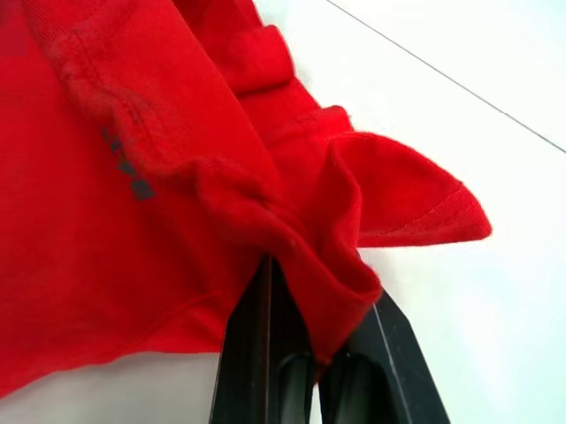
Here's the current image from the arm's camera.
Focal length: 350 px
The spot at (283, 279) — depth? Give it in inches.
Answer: 2.6 inches
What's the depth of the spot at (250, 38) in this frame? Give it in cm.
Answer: 16.5 centimeters
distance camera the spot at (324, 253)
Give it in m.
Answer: 0.066 meters
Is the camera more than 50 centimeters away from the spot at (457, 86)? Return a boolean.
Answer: False
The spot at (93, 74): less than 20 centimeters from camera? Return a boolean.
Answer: True
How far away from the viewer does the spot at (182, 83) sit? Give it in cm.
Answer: 10.3 centimeters
